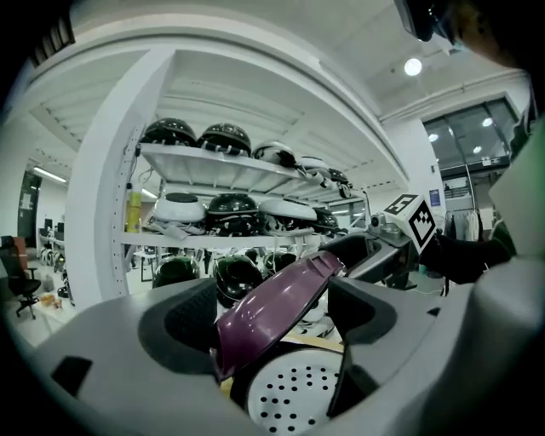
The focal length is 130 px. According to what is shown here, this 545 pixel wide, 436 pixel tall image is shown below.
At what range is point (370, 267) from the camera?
129 millimetres

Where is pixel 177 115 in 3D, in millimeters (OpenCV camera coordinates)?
(-1253, -1304, 1174)

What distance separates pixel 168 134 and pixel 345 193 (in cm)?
120.6

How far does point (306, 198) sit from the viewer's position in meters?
1.590

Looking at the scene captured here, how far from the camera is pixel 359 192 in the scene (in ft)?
3.878

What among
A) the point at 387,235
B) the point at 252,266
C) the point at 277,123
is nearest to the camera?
the point at 387,235

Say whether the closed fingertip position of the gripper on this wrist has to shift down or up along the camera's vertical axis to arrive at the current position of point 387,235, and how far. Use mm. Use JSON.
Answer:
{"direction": "up", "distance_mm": 22}

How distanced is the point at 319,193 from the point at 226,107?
4.919 ft

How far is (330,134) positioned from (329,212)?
1.316 m

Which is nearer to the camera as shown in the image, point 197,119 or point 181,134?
point 181,134

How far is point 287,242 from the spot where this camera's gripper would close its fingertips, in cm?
61.8

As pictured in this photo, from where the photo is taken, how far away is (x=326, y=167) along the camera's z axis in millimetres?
899

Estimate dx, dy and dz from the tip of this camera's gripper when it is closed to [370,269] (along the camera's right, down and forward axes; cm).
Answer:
(10.9, 1.2, 1.8)

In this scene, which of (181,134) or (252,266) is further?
(252,266)

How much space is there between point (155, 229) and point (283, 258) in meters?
0.819

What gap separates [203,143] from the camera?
517 mm

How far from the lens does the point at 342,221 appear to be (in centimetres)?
502.3

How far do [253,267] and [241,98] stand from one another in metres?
1.692

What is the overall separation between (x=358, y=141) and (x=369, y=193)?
331.8 cm

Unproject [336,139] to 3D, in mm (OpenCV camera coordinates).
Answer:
(986, -1210, 1740)

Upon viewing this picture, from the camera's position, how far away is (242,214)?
0.613 meters

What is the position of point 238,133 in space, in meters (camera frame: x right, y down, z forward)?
(-0.186, -0.436, 0.598)

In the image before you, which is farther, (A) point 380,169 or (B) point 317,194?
(A) point 380,169

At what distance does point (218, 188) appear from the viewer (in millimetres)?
1093

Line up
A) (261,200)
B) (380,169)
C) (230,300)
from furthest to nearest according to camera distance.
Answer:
(380,169)
(261,200)
(230,300)

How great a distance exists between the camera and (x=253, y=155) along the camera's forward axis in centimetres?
84.2

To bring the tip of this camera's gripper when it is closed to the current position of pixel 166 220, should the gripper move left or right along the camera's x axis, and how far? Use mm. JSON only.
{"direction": "left", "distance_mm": 476}
